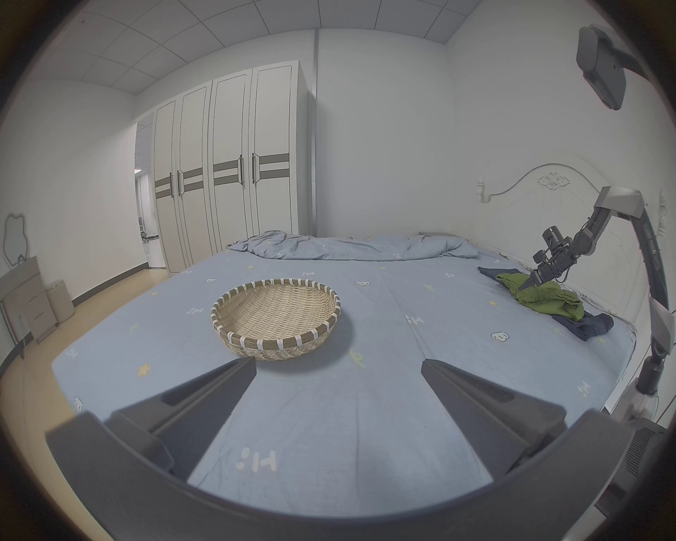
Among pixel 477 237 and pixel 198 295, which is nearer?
pixel 198 295

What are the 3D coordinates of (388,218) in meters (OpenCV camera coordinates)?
(0.501, -0.551, 1.865)

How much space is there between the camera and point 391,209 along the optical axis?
6.022 feet

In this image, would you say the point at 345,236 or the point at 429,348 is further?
the point at 345,236

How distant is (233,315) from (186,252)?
1670 mm

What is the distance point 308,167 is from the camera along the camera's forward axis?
1699 millimetres

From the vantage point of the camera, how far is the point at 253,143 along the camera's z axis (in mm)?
1156

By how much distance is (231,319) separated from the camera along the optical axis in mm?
372

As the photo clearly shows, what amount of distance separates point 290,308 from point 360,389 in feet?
0.918

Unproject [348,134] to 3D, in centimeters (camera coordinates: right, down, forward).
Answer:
(7.5, -136.1, 157.1)

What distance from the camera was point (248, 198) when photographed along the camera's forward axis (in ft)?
4.291

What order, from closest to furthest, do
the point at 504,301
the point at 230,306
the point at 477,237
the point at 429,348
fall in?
the point at 429,348, the point at 230,306, the point at 504,301, the point at 477,237

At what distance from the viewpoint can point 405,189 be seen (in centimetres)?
175.9

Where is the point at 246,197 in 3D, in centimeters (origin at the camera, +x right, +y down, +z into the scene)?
(-75.5, -58.6, 130.4)

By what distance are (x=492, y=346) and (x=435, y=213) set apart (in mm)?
1851

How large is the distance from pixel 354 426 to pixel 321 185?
190.5 cm

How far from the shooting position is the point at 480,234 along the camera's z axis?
1.307 meters

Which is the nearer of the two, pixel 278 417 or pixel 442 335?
pixel 278 417

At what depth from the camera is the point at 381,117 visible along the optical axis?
149.0 cm

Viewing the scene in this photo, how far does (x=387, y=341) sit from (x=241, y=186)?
1.514 meters

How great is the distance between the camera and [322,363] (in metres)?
0.317

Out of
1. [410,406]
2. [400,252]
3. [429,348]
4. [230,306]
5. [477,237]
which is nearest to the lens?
[410,406]

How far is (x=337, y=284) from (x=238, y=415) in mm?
490
